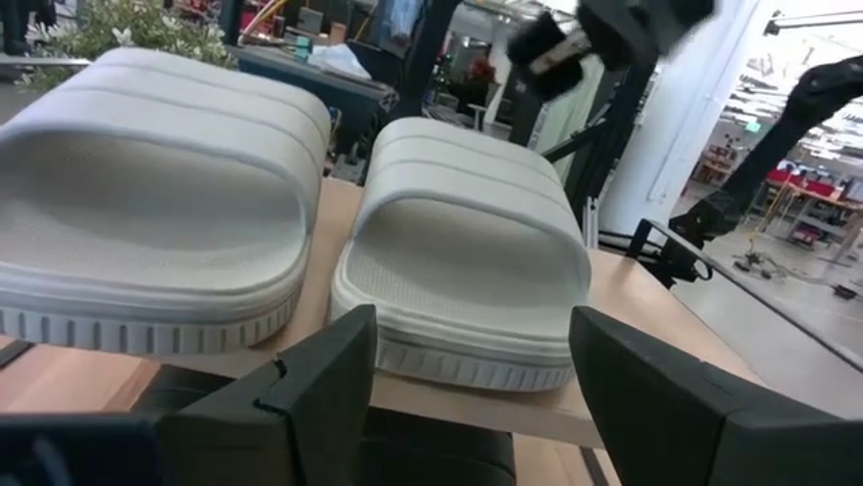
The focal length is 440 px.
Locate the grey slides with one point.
(465, 324)
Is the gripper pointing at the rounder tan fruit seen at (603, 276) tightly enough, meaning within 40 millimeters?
This image doesn't seem to have a rounder tan fruit in it.
